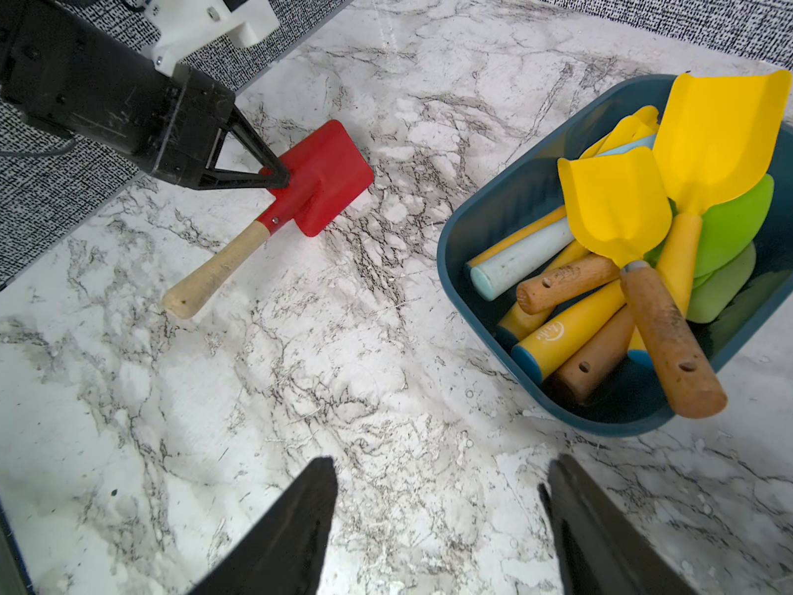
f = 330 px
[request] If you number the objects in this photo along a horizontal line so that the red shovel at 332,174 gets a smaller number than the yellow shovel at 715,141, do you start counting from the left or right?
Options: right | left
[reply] left
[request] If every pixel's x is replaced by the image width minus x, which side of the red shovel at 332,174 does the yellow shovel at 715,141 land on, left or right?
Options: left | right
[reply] left
